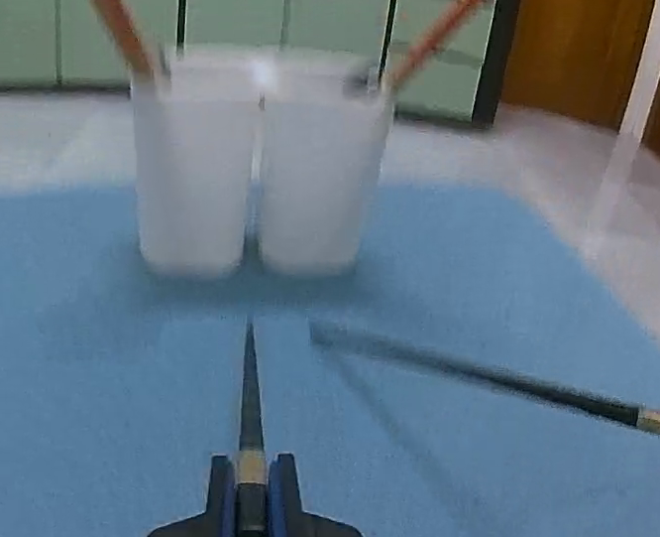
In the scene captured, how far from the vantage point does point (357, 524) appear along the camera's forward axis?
0.789 ft

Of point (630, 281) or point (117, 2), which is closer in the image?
point (117, 2)

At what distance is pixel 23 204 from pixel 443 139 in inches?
74.96

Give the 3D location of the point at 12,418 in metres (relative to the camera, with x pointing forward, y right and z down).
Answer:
(0.251, -0.148, 0.069)

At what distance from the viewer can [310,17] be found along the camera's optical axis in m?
1.993

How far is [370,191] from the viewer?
36.9cm

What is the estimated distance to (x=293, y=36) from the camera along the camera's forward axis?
2.027m

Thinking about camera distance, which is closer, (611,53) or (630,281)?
(630,281)

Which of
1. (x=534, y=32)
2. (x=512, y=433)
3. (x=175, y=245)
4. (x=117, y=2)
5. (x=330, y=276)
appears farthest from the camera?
(x=534, y=32)

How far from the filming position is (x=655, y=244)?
69.44 inches

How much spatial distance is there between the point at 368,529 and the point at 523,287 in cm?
24.0

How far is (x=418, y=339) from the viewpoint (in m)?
0.352

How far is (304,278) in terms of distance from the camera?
384 millimetres

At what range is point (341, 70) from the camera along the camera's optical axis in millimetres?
373

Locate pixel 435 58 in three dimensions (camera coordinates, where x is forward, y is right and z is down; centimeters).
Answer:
(208.9, 39.4, -75.8)

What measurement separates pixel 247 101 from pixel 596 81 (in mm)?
2844

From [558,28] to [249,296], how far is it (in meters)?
2.689

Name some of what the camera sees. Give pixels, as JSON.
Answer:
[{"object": "dark chopstick", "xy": [250, 405]}]
